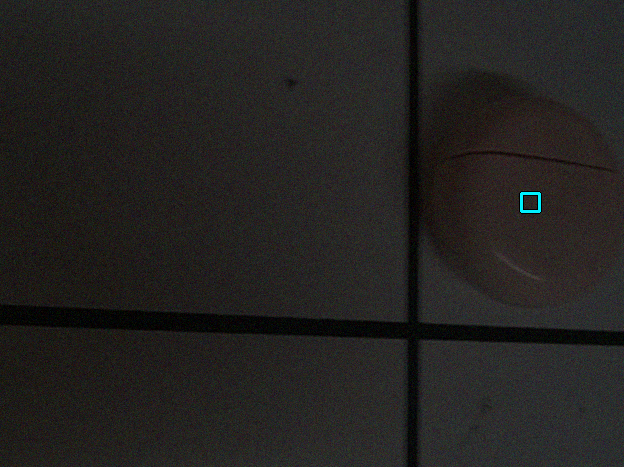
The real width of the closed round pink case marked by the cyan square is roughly 4.9 centimeters.
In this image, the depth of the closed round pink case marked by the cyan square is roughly 14.8 centimeters.
